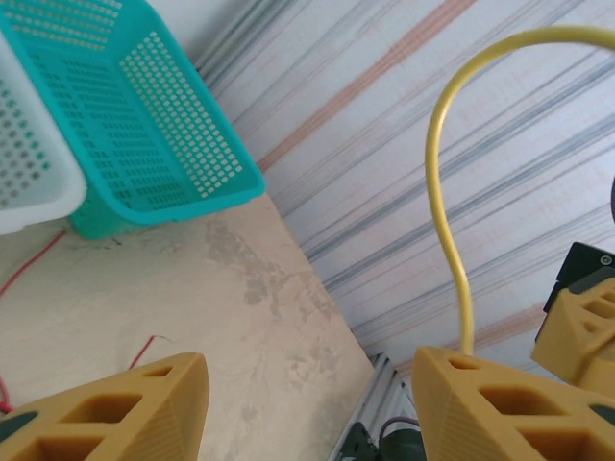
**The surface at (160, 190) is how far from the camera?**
52 cm

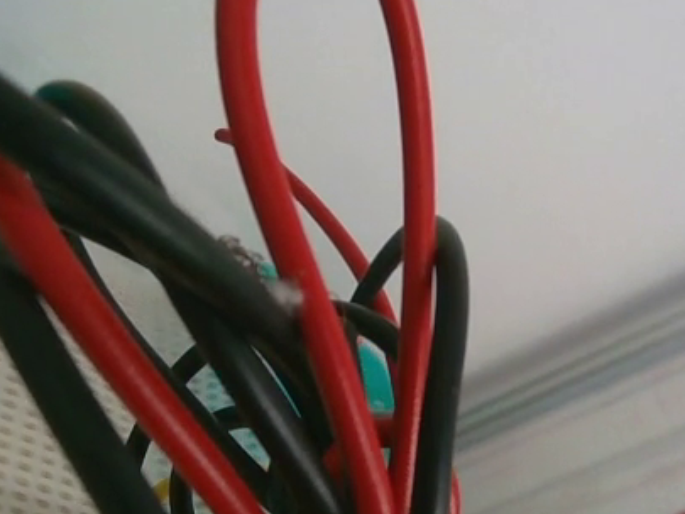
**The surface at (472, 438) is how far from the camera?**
95 cm

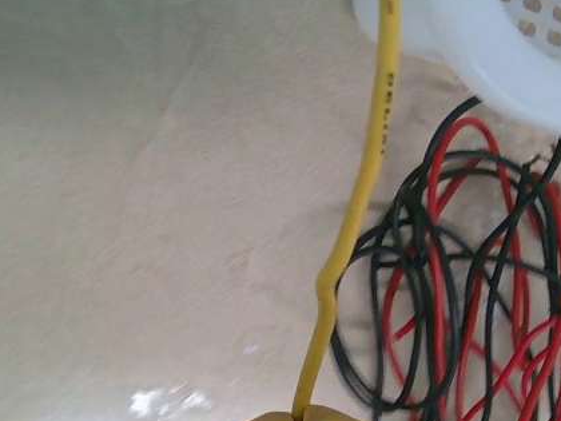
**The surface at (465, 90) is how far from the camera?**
22 cm

